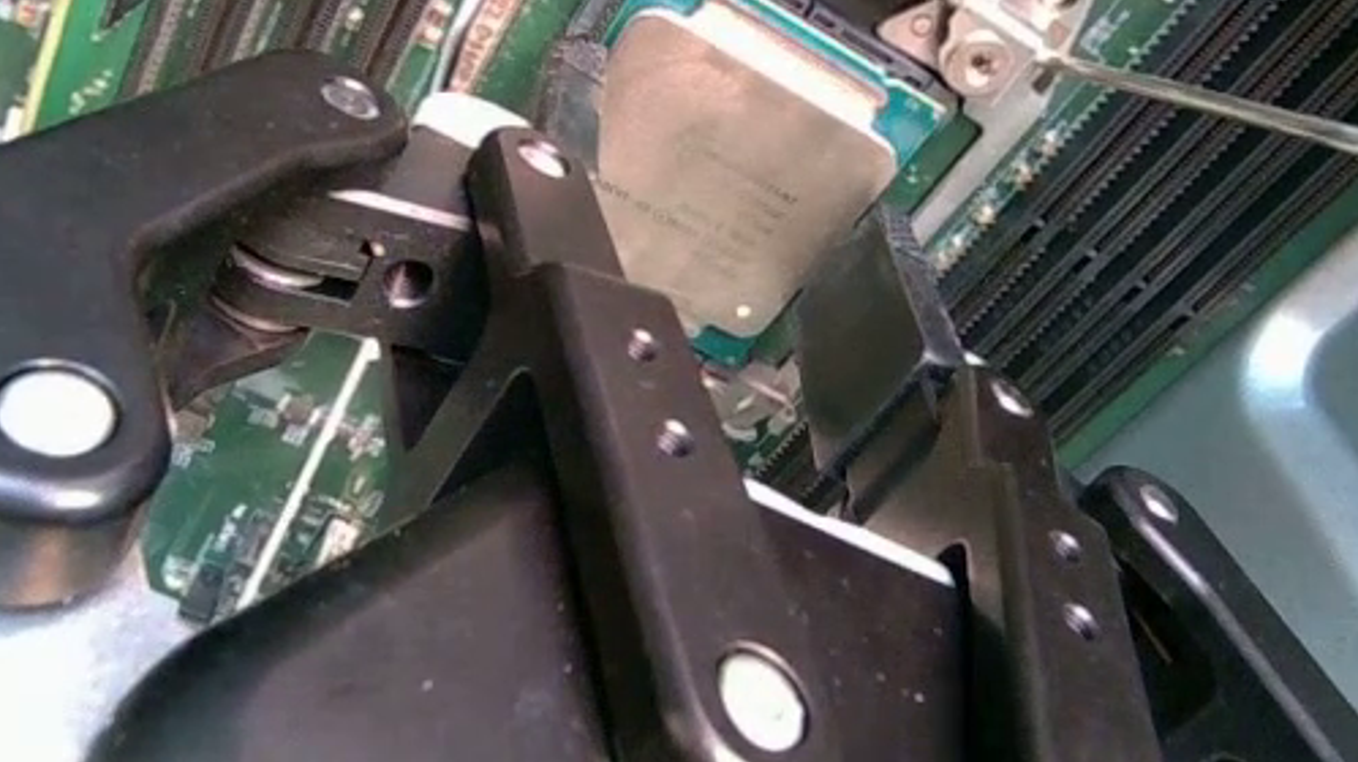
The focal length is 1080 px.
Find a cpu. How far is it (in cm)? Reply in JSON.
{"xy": [738, 145], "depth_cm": 14.8}
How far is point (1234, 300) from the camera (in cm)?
16.6
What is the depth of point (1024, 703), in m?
0.076
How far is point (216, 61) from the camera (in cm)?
14.9
